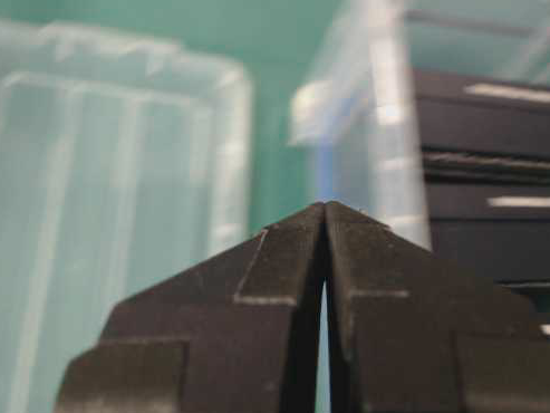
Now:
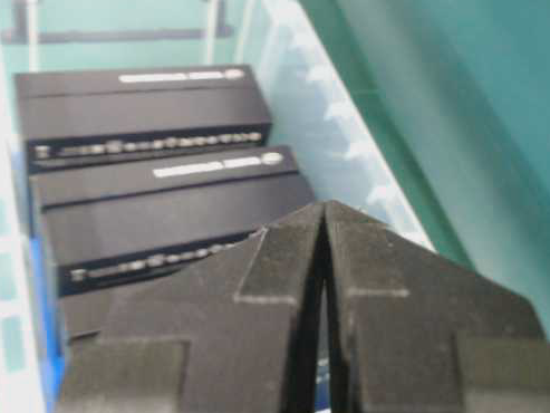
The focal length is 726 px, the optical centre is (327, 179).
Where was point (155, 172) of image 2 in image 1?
[490, 198]
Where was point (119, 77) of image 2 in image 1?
[465, 82]
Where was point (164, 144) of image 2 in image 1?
[495, 165]
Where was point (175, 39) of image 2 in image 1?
[507, 39]
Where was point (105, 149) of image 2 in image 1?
[445, 157]
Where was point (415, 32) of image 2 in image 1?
out of view
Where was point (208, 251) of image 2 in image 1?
[522, 287]
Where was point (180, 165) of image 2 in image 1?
[511, 194]
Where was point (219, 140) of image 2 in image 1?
[538, 165]
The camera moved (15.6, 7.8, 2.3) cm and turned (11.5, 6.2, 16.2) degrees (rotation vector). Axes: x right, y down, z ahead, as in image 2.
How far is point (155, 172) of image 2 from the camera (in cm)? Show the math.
In image 1: (490, 198)
Lens distortion: small
With the camera's turn undone = (490, 198) rotated by (-11.5, -6.2, -16.2) degrees = (432, 307)
Disparity in x = 432 − 155 = 277 px
Pixels from centre = 432 − 327 = 105 px
Depth = (focal length × move right − pixels from centre × move ahead) / disparity = (726 × 15.6 − 105 × 2.3) / 277 = (11325.6 − 241.5) / 277 = 11084.1 / 277 = 40.0 cm
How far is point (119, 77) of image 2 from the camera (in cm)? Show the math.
In image 1: (465, 82)
Lens distortion: small
With the camera's turn undone = (465, 82) rotated by (-11.5, -6.2, -16.2) degrees = (373, 204)
Disparity in x = 373 − 119 = 254 px
Pixels from centre = 373 − 327 = 46 px
Depth = (focal length × move right − pixels from centre × move ahead) / disparity = (726 × 15.6 − 46 × 2.3) / 254 = (11325.6 − 105.8) / 254 = 11219.8 / 254 = 44.2 cm
